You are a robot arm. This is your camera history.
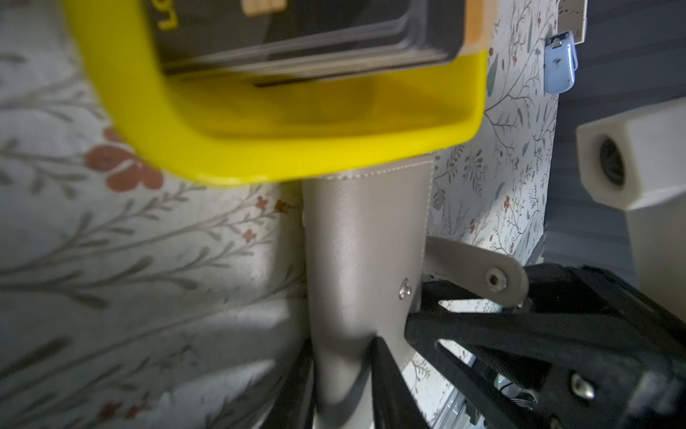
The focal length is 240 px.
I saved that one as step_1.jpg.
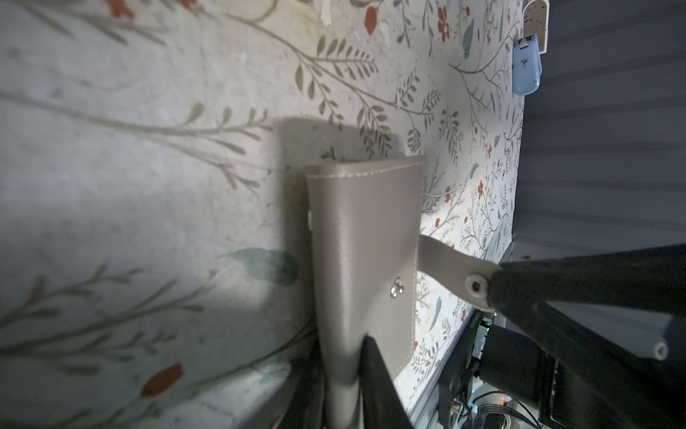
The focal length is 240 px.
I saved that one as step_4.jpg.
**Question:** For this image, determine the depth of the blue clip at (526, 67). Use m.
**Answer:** 0.302m.

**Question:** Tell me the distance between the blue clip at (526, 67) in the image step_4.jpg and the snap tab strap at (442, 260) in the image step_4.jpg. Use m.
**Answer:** That's roughly 0.327m.

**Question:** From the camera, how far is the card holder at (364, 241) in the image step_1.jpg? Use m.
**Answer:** Its depth is about 0.075m.

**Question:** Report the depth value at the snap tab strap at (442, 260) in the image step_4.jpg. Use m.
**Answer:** About 0.113m.

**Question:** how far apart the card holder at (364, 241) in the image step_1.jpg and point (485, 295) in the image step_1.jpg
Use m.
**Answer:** ~0.073m

